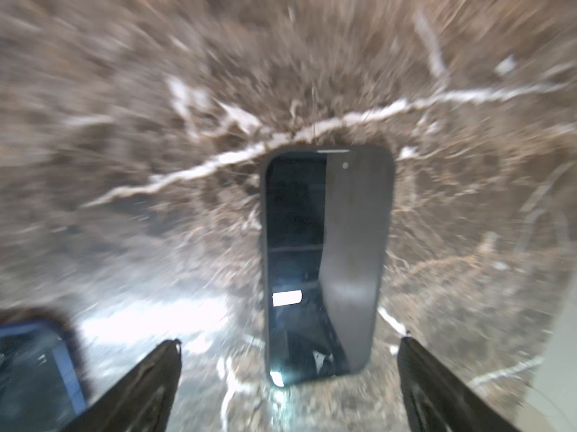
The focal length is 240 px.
the cased phone horizontal side vs hand ... right
fingers to the cased phone forward along the tool axis ... 0.057 meters
